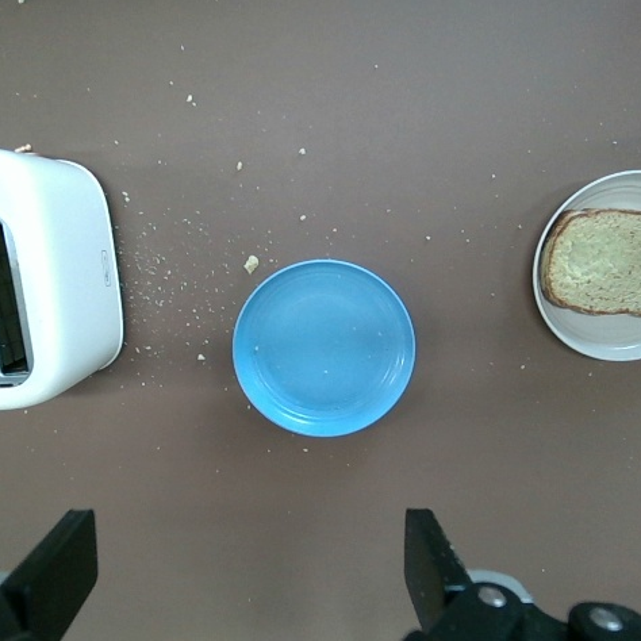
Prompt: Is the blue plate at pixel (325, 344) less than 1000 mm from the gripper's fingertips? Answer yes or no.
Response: yes

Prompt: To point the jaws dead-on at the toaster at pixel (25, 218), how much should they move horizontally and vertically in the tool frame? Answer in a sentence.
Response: The sideways and vertical offset from the gripper's axis to the toaster at pixel (25, 218) is 0.201 m left and 0.123 m up.

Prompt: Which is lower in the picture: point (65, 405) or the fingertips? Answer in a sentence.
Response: In the picture, the fingertips appear lower than point (65, 405).

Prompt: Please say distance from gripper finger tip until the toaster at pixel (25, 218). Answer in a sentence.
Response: Right now, the toaster at pixel (25, 218) is 0.358 m from the gripper tips.

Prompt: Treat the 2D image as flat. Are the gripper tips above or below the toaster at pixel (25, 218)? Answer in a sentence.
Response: In the 2D image, the gripper tips are below the toaster at pixel (25, 218).

